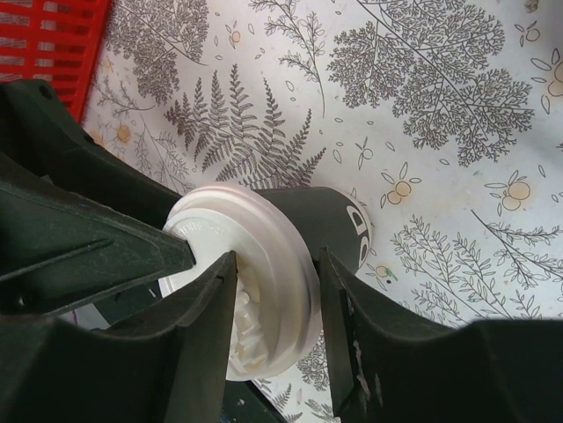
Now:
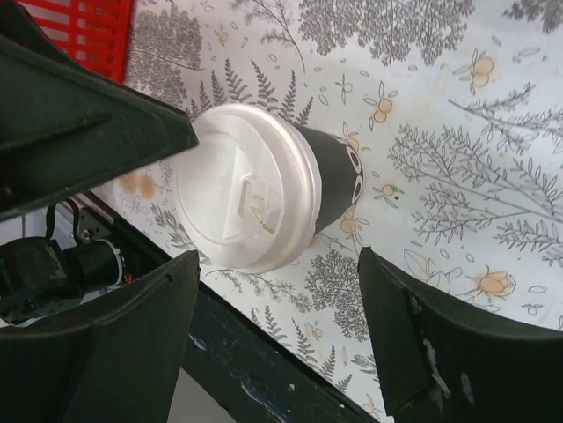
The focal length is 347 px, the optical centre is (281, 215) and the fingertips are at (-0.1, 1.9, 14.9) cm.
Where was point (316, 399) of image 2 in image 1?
[262, 419]
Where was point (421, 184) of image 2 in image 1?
[417, 279]
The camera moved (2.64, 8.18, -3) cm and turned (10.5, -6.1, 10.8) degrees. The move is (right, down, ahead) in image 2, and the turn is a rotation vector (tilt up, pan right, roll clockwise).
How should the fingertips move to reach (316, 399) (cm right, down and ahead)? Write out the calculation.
Match in image 1: (262, 419)
Lens distortion: small
With the camera's turn undone = (262, 419) rotated by (-10.5, 6.1, -10.8) degrees = (350, 514)
Shift in y = 514 − 399 = 115 px
Pixels from centre = 514 − 215 = 299 px
Depth = (focal length × move down − pixels from centre × move ahead) ÷ shift = (347 × 8.18 − 299 × (-3)) ÷ 115 = (2838.46 − (-897)) ÷ 115 = 3735.46 ÷ 115 = 32.5 cm
Right of the camera ≈ 3.3 cm
Down from the camera ≈ 17.4 cm
From the fingertips = (right, down, depth) − fingertips = (3.3, 17.4, 32.5) − (-0.1, 1.9, 14.9) = (3.4, 15.5, 17.6) cm
Between the fingers? no
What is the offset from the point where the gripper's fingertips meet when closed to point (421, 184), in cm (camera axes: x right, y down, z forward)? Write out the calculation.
Match in image 1: (417, 279)
Lens distortion: small
With the camera's turn undone = (417, 279) rotated by (-10.5, 6.1, -10.8) degrees = (486, 319)
Shift in y = 319 − 184 = 135 px
Pixels from centre = 319 − 215 = 104 px
Depth = (focal length × move down − pixels from centre × move ahead) ÷ shift = (347 × 8.18 − 104 × (-3)) ÷ 135 = (2838.46 − (-312)) ÷ 135 = 3150.46 ÷ 135 = 23.3 cm
Right of the camera = (x − centre x) × depth ÷ focal length = (421 − 281) × 23.3 ÷ 347 = 9.4 cm
Down from the camera = (y − centre y) × depth ÷ focal length = (184 − 215) × 23.3 ÷ 347 = -2.1 cm
From the fingertips = (right, down, depth) − fingertips = (9.4, -2.1, 23.3) − (-0.1, 1.9, 14.9) = (9.5, -4.0, 8.4) cm
Between the fingers? no
